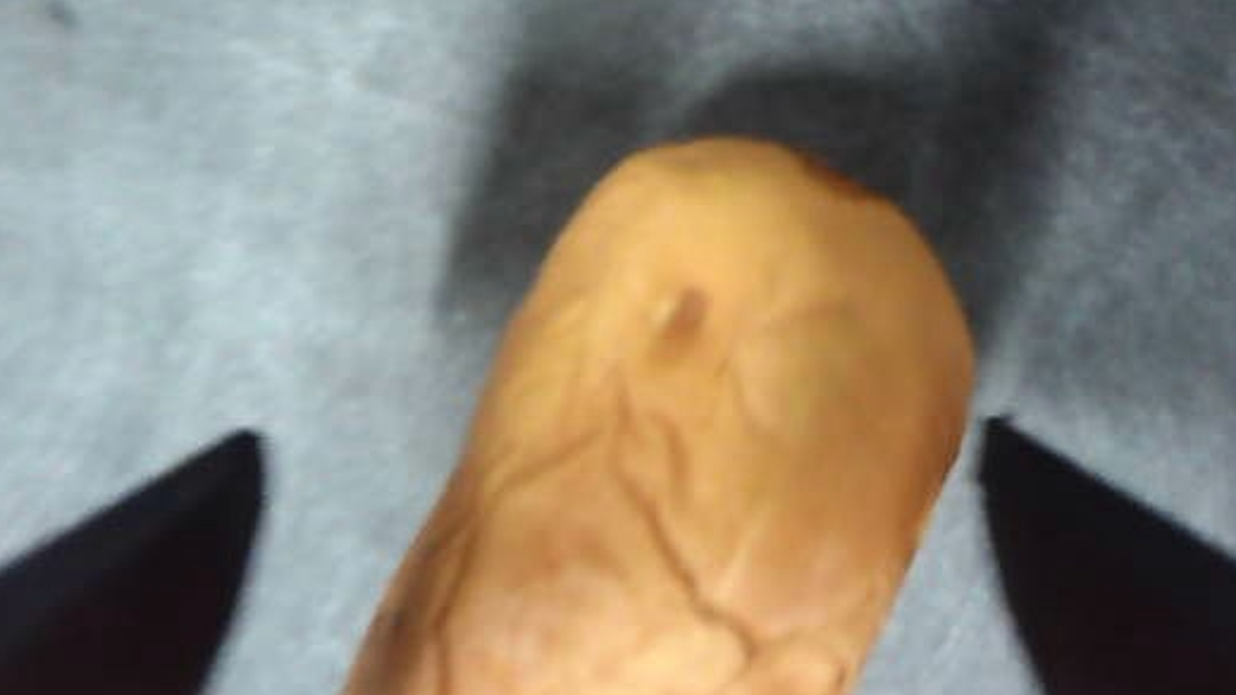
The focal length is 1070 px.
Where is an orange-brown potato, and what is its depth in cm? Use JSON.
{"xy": [643, 588], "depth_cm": 9.6}
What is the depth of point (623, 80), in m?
0.137
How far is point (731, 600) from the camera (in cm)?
9.5
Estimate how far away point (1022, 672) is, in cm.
14.1
